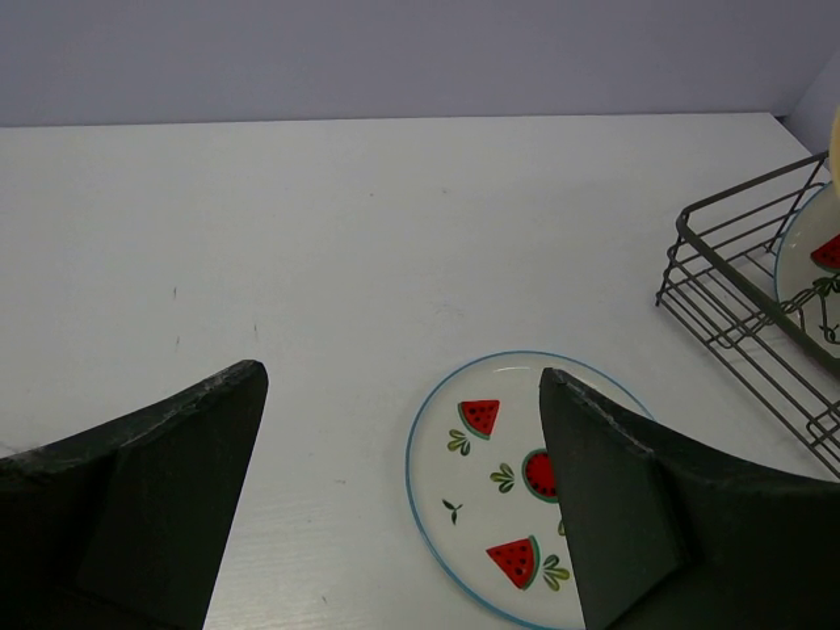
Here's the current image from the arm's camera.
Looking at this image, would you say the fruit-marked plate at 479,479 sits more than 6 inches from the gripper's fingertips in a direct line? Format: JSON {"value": true}
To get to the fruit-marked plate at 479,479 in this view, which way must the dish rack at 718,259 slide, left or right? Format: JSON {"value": "left"}
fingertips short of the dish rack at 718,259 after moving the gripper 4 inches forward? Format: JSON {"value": true}
